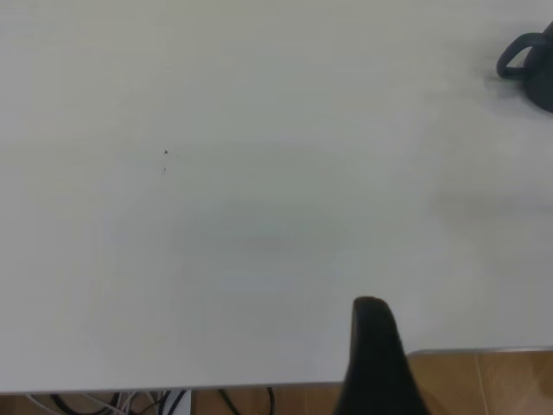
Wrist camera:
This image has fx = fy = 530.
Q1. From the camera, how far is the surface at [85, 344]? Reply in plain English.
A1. Estimated at 46.7 centimetres.

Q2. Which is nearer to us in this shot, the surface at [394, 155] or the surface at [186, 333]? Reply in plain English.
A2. The surface at [186, 333] is the nearer one.

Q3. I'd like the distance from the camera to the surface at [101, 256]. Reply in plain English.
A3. 50.3 centimetres or so.

